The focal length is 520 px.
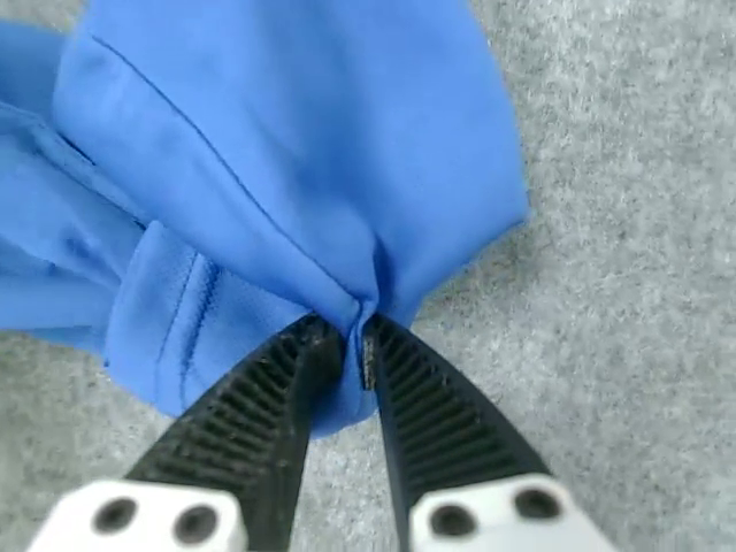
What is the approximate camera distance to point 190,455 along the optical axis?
8.8 cm

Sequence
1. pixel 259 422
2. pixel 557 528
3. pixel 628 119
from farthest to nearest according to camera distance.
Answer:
pixel 628 119
pixel 259 422
pixel 557 528

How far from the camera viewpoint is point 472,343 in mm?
184

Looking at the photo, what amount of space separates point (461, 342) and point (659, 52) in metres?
0.12

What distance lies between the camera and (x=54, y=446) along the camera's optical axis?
0.18 meters

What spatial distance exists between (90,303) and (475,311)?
0.13m

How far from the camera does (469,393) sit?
102 mm

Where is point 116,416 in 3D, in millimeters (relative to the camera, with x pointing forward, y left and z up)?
(180, 84, -51)

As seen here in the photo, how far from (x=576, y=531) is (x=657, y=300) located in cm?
13.9

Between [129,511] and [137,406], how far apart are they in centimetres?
11.2

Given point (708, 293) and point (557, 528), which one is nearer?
point (557, 528)

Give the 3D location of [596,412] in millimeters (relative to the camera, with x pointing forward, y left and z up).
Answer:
(192, -86, -53)

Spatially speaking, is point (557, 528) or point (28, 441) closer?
point (557, 528)

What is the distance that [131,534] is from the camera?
0.07 meters

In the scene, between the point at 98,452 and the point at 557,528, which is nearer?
the point at 557,528

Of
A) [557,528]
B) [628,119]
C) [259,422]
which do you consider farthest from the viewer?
[628,119]

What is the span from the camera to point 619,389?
191 millimetres

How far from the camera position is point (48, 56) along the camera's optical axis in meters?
0.16

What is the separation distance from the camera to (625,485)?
199mm

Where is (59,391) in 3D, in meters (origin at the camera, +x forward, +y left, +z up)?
(0.178, 0.103, -0.042)

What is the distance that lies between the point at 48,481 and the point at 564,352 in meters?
0.19

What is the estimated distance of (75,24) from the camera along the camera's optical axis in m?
0.16

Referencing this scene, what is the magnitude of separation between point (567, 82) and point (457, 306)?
0.08 meters
